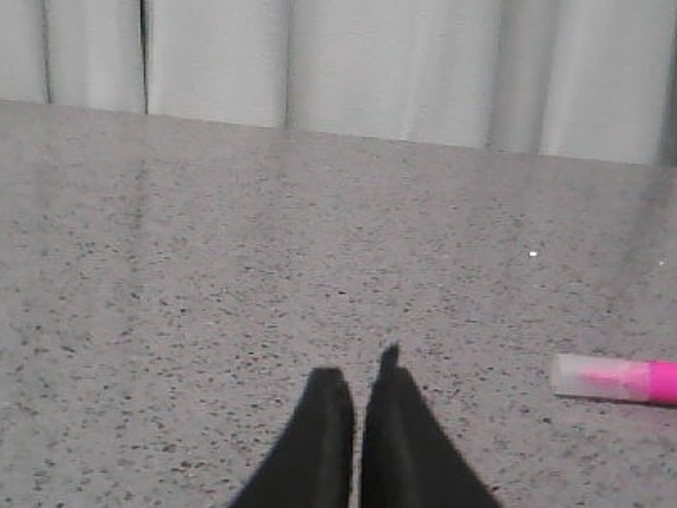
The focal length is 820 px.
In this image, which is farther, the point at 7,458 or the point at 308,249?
the point at 308,249

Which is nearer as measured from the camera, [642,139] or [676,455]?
[676,455]

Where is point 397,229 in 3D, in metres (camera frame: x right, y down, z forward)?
(0.033, -0.014, 0.459)

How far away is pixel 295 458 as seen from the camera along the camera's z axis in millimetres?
88

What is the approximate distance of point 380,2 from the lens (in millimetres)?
612

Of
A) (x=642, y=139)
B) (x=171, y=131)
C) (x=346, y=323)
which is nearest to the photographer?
(x=346, y=323)

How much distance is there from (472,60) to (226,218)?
0.254m

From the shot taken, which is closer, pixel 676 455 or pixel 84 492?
pixel 84 492

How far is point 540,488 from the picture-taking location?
268mm

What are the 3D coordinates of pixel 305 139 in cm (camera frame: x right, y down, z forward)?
(-2.5, -8.5, 60.5)

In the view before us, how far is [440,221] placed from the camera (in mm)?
476

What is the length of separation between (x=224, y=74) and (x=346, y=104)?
9.8cm

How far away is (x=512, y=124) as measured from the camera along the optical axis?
650mm

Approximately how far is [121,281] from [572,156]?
0.396 metres

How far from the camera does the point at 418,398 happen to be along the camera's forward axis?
0.103 meters

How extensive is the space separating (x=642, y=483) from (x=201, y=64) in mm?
449

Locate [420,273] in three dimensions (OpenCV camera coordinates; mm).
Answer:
(41, 9, 409)

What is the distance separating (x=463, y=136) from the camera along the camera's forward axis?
63.0 centimetres

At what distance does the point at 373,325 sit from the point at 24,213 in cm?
20.3

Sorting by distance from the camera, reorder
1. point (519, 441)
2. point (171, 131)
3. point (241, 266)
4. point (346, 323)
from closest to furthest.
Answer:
point (519, 441)
point (346, 323)
point (241, 266)
point (171, 131)

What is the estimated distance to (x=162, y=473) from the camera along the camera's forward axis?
26.0 centimetres

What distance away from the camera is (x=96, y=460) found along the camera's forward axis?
0.263m

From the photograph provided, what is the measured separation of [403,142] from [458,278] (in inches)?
9.27
